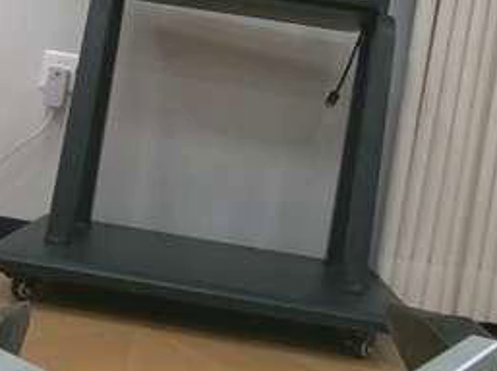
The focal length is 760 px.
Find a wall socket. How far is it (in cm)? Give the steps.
Position in the image: (58, 66)
Opposite edges: (48, 107), (62, 53)
Apparent size = √((62 − 48)² + (107 − 53)²) = 56 px
True size ≈ 12.4 cm
Distance from the camera = focal length × true size ÷ apparent size = 760 × 12.4 ÷ 56 = 168.3 cm
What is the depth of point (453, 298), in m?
1.49
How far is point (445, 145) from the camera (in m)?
1.48
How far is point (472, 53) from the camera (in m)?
1.47
